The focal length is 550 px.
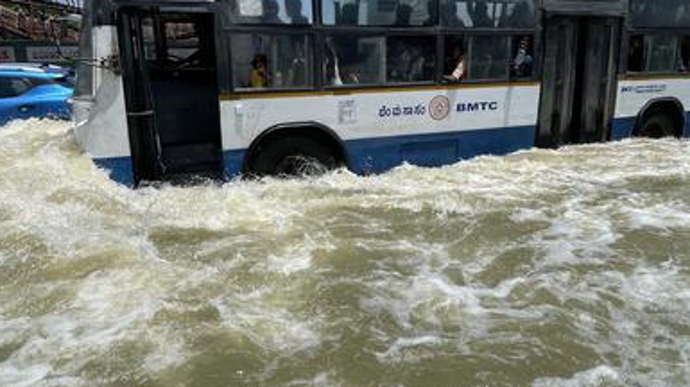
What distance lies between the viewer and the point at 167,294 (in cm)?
411

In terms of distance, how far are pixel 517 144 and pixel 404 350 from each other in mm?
5159

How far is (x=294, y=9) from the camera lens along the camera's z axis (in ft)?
20.0

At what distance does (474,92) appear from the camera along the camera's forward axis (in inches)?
289

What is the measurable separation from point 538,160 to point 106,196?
18.4ft

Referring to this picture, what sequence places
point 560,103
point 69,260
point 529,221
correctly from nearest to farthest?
1. point 69,260
2. point 529,221
3. point 560,103

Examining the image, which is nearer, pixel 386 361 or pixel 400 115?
pixel 386 361

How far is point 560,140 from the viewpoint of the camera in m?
8.29

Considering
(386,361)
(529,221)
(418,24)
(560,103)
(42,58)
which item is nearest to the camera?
(386,361)

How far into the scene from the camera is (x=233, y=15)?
586 centimetres

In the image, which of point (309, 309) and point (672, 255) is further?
point (672, 255)

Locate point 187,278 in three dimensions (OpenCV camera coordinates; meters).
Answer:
(-1.24, 0.66, 4.36)

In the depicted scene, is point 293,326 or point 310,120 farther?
point 310,120

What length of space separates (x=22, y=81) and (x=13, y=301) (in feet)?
20.9

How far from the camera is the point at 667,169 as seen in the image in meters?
7.65

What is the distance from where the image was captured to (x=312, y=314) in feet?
12.9

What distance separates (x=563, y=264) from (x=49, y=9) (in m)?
39.6

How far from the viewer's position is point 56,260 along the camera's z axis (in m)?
4.60

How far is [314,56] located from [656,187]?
14.9ft

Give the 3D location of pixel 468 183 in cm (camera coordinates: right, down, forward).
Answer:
(153, -13, 684)

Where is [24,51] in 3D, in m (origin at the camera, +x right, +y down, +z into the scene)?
(-9.18, -4.09, 15.36)

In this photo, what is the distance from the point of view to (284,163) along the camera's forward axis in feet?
21.6

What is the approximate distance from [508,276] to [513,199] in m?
1.97
